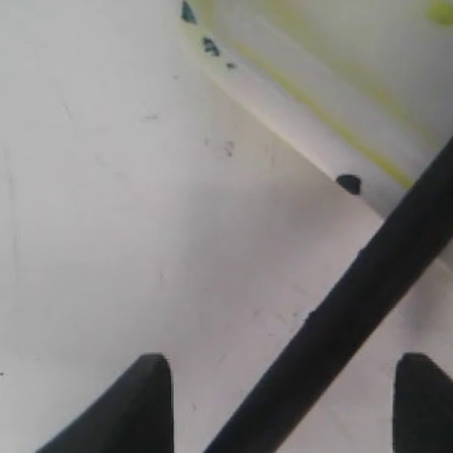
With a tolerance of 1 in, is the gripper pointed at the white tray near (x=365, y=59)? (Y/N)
N.
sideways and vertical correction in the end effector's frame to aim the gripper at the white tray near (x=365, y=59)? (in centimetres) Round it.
2 cm to the right, 6 cm up.
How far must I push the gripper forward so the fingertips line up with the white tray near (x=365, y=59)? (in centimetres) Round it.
4 cm.
